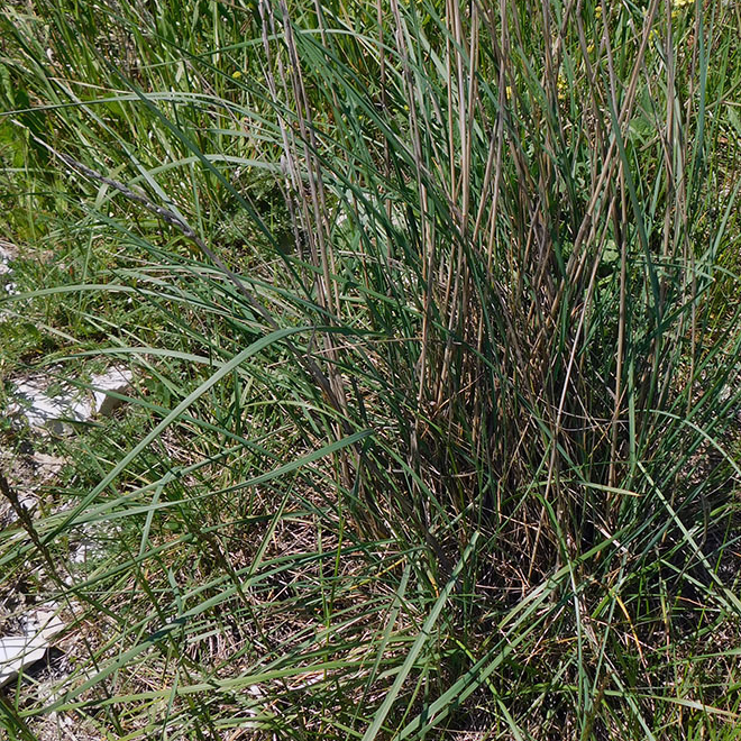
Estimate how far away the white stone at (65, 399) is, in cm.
189.0
